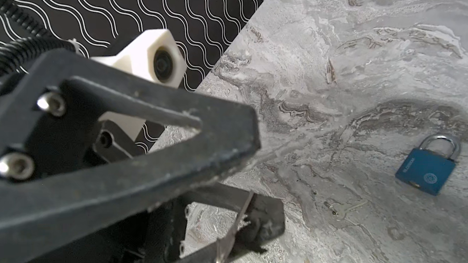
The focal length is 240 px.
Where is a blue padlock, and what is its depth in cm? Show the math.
Position in the image: (425, 170)
Edge pixels: (415, 186), (448, 134)
Span in the image = sqrt((448 - 415)^2 + (186 - 134)^2) = 62 px
Actual span: about 6.6 cm
Depth = focal length * actual span / span in the image = 240 * 6.6 / 62 = 25.5 cm
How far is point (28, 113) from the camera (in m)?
0.080
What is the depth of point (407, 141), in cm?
27.8
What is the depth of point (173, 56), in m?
0.165
